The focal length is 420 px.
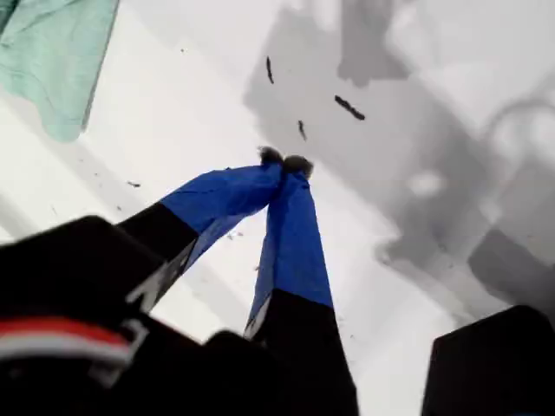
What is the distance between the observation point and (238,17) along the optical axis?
219mm

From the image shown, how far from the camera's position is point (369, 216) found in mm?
235

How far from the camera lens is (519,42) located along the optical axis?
0.534ft

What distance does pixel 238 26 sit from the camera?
22.1cm

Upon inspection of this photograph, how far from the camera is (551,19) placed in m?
0.15

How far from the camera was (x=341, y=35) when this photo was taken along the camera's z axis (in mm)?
197

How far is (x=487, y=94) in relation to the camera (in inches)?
6.96

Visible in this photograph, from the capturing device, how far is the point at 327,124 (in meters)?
0.22

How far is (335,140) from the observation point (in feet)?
0.73
